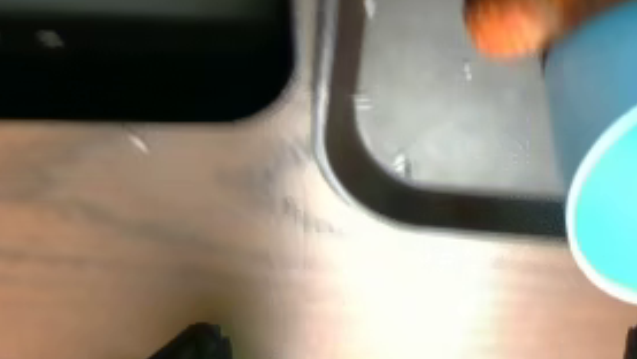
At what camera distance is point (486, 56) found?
267 millimetres

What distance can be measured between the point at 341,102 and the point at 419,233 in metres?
0.067

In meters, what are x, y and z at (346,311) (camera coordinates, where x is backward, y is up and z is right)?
(-0.348, -0.059, 0.014)

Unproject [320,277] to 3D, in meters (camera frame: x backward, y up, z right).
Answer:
(-0.336, -0.042, 0.002)

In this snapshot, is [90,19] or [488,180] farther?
[488,180]

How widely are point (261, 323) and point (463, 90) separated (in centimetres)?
14.8

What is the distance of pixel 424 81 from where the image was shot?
275 mm

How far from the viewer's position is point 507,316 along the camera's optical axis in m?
0.345

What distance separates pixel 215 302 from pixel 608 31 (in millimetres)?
210

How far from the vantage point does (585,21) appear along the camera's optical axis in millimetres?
235

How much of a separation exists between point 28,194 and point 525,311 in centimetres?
21.8

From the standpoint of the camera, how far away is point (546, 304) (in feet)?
1.115

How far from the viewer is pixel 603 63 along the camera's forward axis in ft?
0.705

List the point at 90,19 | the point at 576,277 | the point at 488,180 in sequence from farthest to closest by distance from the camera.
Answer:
the point at 576,277 → the point at 488,180 → the point at 90,19

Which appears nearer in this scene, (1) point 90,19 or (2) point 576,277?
(1) point 90,19

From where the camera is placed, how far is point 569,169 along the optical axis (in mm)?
202

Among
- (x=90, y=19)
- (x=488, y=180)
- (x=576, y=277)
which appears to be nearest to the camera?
(x=90, y=19)

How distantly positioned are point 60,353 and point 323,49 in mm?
203

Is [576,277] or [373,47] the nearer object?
[373,47]

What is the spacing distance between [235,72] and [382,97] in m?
0.055

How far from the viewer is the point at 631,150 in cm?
24.8

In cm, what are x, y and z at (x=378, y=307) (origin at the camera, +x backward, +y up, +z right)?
(-34.6, -5.7, 2.8)

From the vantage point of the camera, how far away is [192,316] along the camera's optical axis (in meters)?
0.355
